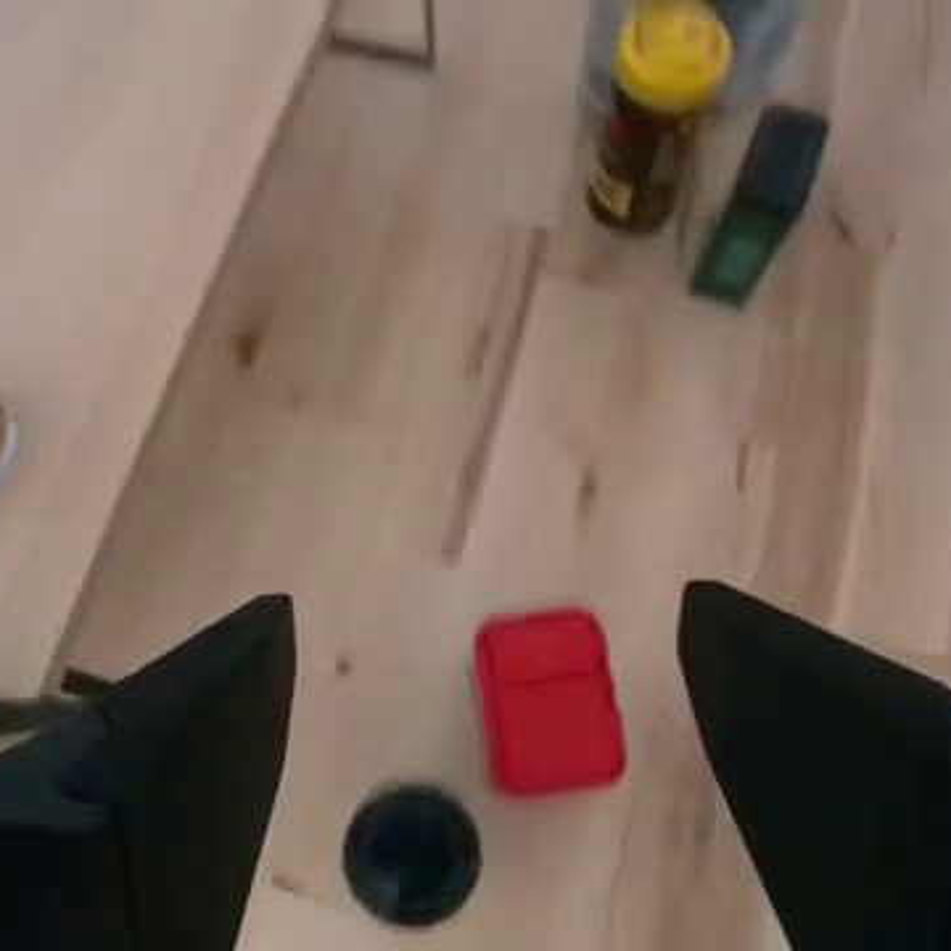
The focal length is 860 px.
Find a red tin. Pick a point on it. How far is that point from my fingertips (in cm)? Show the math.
Where the fingertips would meet: at (484, 634), depth ≈ 11.0 cm
Red tin: at (550, 701), depth ≈ 30.3 cm
Forward = object depth - fingertip depth = 30.3 - 11.0 = 19.3 cm
Right of the fingertips ≈ 4.1 cm
Down from the fingertips ≈ 5.8 cm
Total distance = sqrt(forward^2 + right^2 + down^2) = sqrt(19.3^2 + 4.1^2 + 5.8^2) = 20.6 cm
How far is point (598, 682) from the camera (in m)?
0.30
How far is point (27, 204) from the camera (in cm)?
30.3
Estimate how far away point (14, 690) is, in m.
0.25
